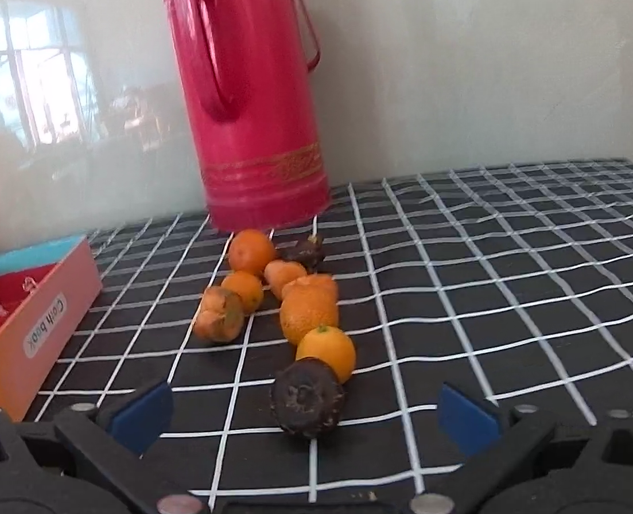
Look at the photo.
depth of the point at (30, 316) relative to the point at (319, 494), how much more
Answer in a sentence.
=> It's 0.092 m farther away.
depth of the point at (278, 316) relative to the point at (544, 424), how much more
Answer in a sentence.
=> It's 0.217 m farther away.
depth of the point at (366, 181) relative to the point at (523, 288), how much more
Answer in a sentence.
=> It's 0.286 m farther away.
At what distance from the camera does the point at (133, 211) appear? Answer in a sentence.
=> That's 0.589 m.
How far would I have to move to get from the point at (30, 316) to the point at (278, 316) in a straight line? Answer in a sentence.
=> It's about 0.180 m.
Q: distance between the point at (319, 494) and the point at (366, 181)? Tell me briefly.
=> Looks like 0.453 m.
